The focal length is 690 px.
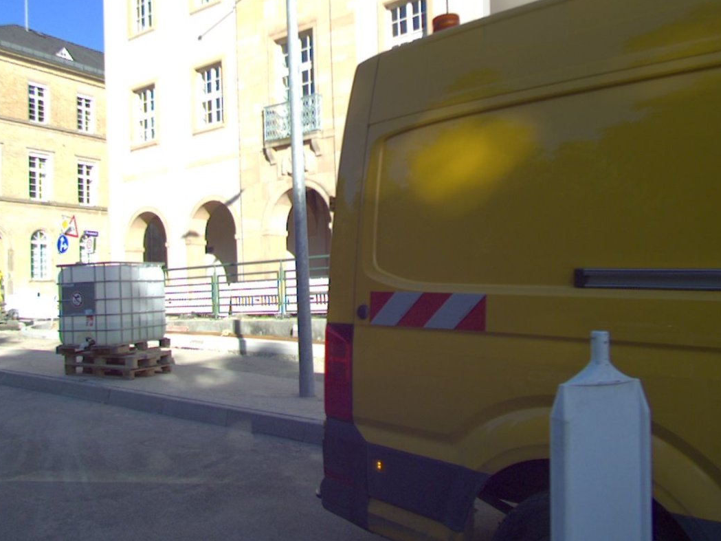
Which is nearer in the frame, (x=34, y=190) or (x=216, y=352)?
(x=216, y=352)

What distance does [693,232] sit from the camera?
2.28 meters

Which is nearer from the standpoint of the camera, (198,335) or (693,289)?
(693,289)

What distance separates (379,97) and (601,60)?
959mm

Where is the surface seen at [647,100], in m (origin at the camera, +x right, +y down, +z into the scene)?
(0.95, -0.55, 2.38)

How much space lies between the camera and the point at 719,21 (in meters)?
2.27

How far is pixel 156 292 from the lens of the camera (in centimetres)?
922

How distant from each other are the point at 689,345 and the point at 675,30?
39.3 inches

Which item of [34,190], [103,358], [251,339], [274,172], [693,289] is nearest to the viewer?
[693,289]

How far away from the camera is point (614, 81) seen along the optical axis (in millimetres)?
2450

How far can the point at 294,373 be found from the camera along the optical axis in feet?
35.7

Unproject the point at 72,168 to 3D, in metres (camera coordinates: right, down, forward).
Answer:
(-16.31, -5.63, 37.37)

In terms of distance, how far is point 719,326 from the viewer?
219 centimetres

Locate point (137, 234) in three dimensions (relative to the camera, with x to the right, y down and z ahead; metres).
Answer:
(-8.27, -1.30, 24.60)

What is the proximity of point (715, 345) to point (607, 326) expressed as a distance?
0.32 meters

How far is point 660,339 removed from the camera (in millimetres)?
2297

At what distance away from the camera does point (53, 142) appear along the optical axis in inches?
1435

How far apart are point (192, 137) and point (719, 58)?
21623mm

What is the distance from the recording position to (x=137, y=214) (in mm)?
24021

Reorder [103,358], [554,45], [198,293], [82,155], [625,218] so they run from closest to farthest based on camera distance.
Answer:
[625,218] → [554,45] → [103,358] → [198,293] → [82,155]

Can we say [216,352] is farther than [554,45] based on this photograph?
Yes

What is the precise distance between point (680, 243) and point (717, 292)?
196 millimetres

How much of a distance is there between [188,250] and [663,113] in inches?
839
